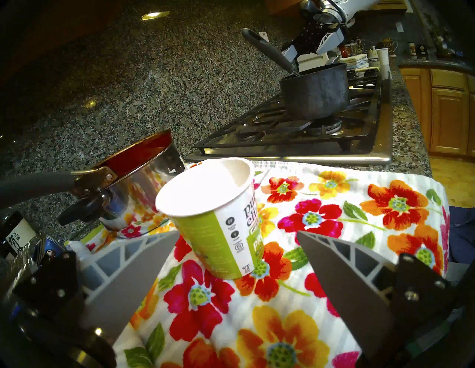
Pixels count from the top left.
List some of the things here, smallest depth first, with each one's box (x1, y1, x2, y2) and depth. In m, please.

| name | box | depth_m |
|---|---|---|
| floral cloth towel | [114, 161, 449, 368] | 0.129 |
| green and white paper cup | [155, 158, 264, 279] | 0.130 |
| stainless steel saucepan | [0, 130, 185, 237] | 0.241 |
| gas stove | [185, 73, 392, 165] | 0.255 |
| stainless steel saucepan | [242, 28, 349, 120] | 0.325 |
| white cup | [376, 48, 389, 65] | 0.934 |

